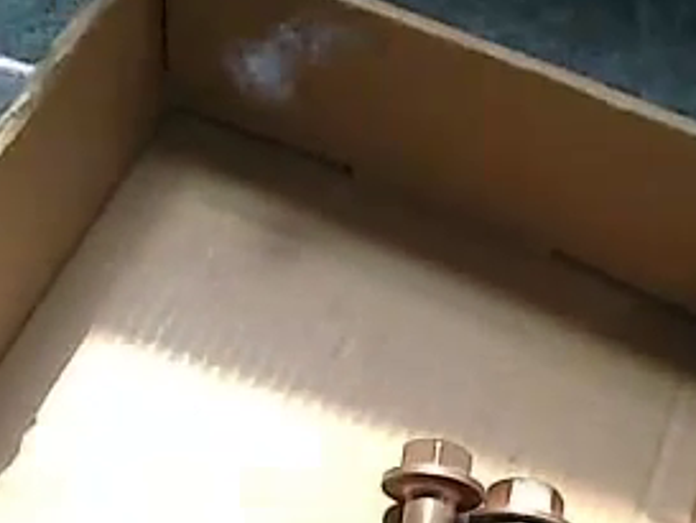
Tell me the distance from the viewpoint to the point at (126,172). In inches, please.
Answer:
10.9 inches
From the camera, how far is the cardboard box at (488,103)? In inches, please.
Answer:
9.7 inches
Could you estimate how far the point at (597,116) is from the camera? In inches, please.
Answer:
9.4 inches
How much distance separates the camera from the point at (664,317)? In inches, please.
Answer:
10.6 inches
